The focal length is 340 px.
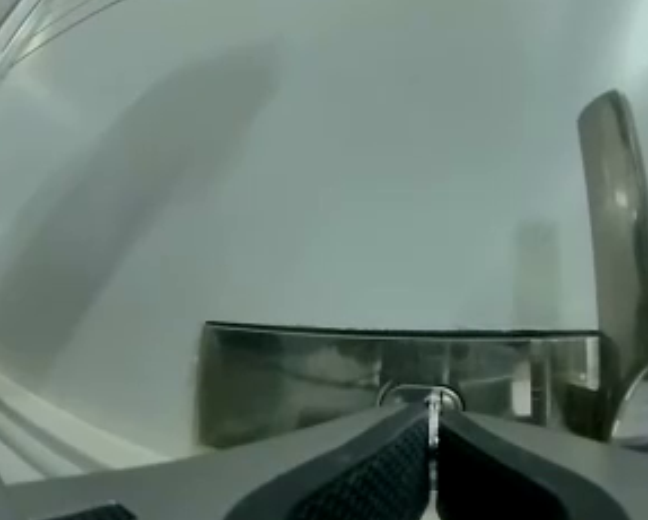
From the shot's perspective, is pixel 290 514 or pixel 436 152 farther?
pixel 436 152

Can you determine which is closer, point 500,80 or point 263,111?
point 500,80

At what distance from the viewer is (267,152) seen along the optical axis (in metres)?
0.235

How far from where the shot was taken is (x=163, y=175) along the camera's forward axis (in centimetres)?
26.9

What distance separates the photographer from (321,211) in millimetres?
206

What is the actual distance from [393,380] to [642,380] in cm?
10.9

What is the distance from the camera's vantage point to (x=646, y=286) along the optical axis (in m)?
0.074

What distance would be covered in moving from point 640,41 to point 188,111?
371mm

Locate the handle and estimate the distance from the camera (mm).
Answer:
(615, 236), 86 mm

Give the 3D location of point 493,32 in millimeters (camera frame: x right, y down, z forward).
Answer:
(114, -171, 199)

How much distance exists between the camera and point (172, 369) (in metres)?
0.215

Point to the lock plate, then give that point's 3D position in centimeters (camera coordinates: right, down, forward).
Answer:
(292, 371), at (-1.8, 5.8, 18.0)

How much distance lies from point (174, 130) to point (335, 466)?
289mm

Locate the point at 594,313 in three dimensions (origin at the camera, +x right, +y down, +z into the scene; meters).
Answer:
(0.131, 0.029, 0.132)

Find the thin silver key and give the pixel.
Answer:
(434,401)

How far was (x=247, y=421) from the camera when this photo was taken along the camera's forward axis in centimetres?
18.3

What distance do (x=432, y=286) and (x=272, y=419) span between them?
0.109m

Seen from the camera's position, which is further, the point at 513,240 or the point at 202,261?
the point at 202,261

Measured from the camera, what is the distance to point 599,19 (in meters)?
0.170

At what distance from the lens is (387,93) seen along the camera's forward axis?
214mm
